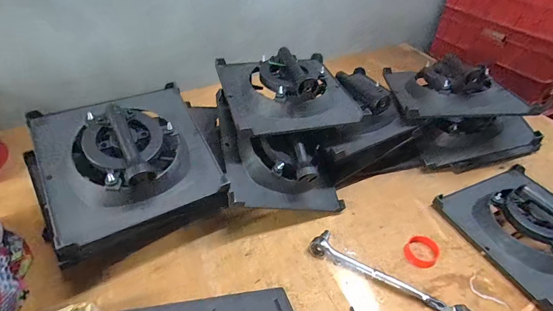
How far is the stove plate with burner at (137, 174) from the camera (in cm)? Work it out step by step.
Endpoints: (33, 187), (217, 134)
Actual size ≈ 35.6 cm
Size in the image = √((217 − 33)² + (187 − 134)²) = 191 px
Focal length ≈ 310 px
Distance = focal length × actual size / size in the image = 310 × 35.6 / 191 = 57.8 cm
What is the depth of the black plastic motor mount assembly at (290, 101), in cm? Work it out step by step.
Endpoints: (232, 119), (353, 99)
Actual size ≈ 29.1 cm
Size in the image = √((353 − 232)² + (119 − 99)²) = 123 px
Distance = focal length × actual size / size in the image = 310 × 29.1 / 123 = 73.3 cm
